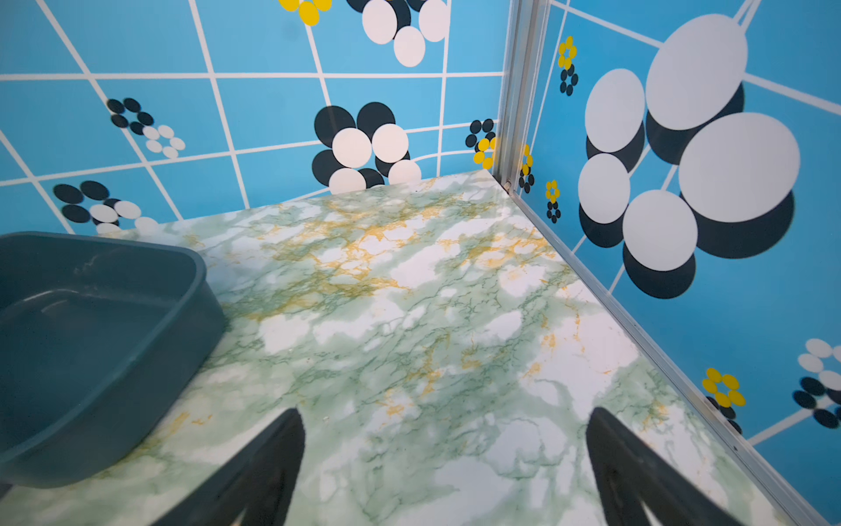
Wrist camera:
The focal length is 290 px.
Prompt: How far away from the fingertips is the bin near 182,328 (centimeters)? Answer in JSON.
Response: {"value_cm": 22.9}

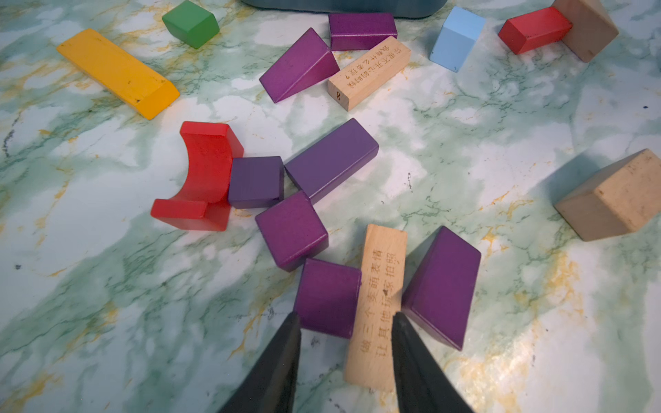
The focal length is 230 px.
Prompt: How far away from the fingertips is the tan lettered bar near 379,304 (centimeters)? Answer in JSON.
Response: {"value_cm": 3.6}

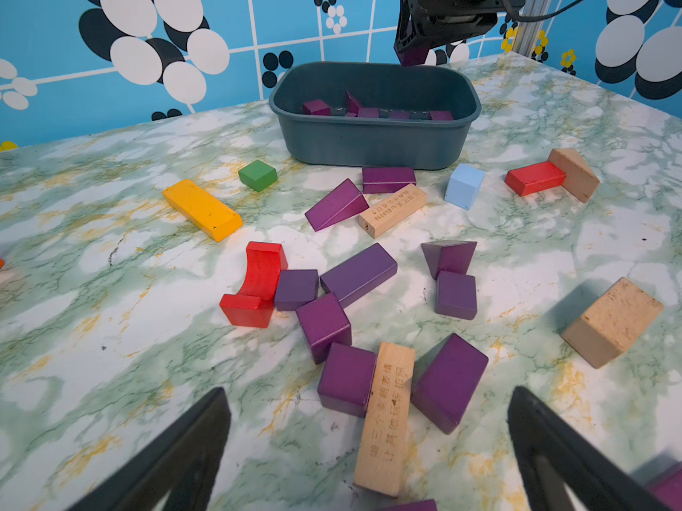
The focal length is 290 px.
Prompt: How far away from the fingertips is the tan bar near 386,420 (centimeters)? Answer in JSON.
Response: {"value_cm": 9.1}

